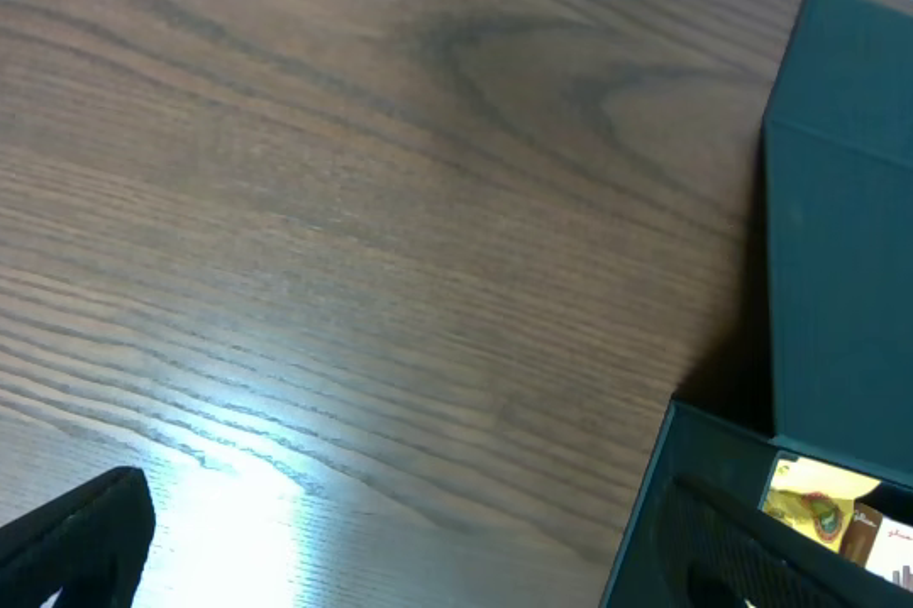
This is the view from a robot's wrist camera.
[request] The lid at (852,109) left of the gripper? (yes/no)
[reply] no
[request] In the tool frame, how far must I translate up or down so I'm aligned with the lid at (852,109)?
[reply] 3.6 centimeters up
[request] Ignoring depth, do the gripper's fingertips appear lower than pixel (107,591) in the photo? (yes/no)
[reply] no
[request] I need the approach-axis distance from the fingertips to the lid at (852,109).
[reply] 25.0 centimeters
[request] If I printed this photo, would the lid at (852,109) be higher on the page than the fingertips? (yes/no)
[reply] yes
